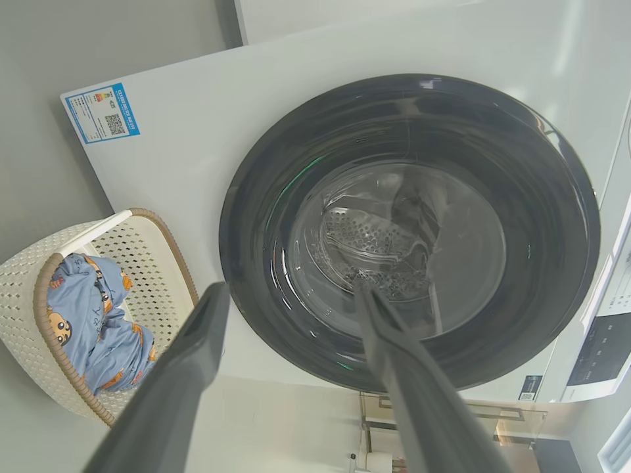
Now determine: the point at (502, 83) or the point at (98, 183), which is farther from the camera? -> The point at (98, 183).
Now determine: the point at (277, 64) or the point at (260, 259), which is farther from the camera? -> The point at (260, 259).
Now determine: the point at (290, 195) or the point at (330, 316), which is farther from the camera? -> The point at (330, 316).
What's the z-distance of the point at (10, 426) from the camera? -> 34.9 cm.
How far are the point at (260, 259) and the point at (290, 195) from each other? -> 10.7 cm.
